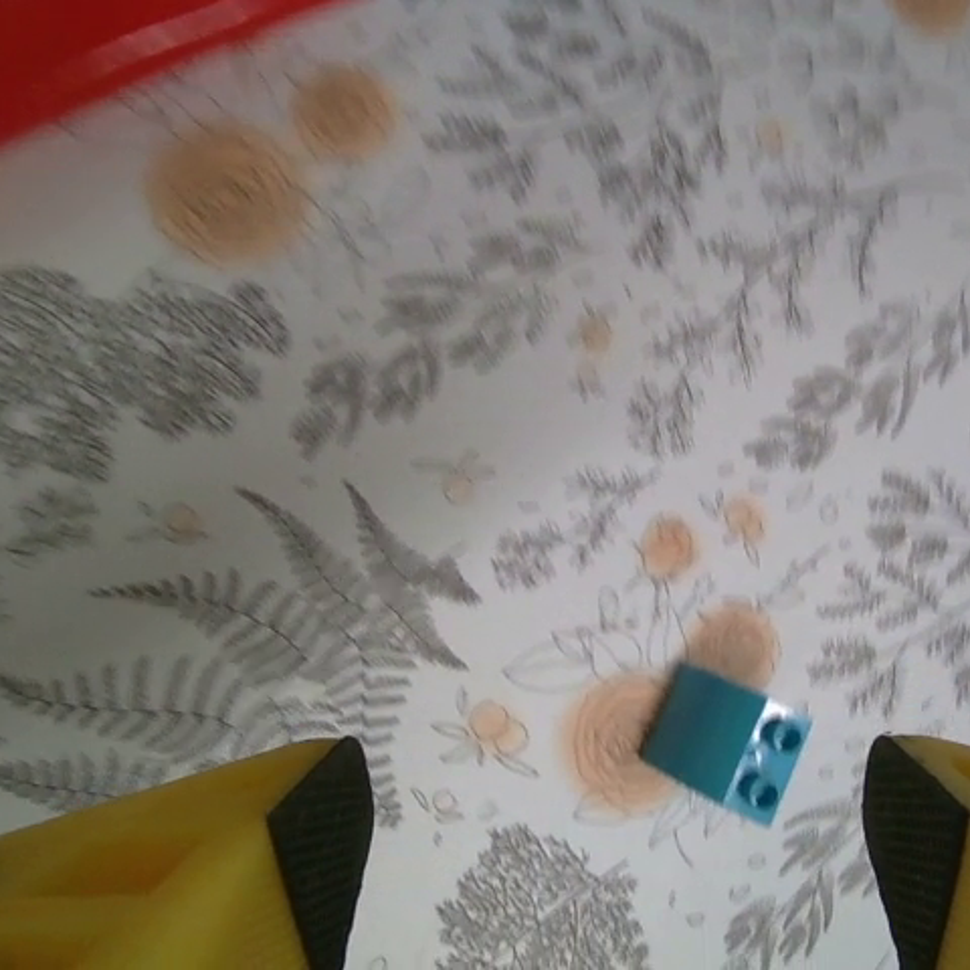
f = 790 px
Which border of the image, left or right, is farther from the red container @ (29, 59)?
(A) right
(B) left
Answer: A
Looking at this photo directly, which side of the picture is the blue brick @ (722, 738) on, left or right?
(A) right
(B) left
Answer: A
